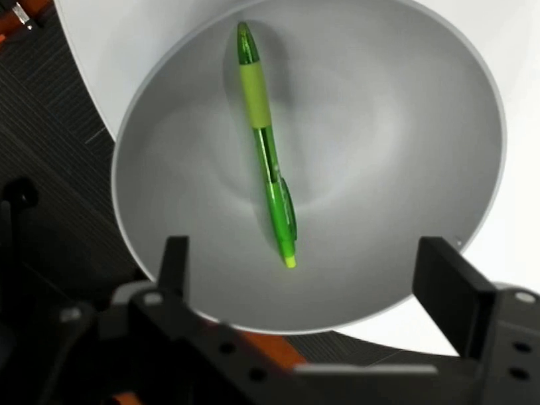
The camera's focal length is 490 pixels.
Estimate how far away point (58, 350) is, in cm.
9.8
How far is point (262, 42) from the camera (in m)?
0.236
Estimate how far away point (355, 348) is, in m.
1.366
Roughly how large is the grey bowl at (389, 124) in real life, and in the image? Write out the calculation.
Physical size ~ 16.5 cm
Opposite edges: (133, 255), (484, 63)
Apparent size = sqrt((484 - 133)**2 + (255 - 63)**2) = 400 px
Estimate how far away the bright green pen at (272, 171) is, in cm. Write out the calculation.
Physical size ~ 13.3 cm
Opposite edges: (240, 23), (293, 267)
Apparent size = sqrt((293 - 240)**2 + (267 - 23)**2) = 250 px
Depth = focal length * physical size / apparent size = 490 * 13.3 / 250 = 26.1 cm
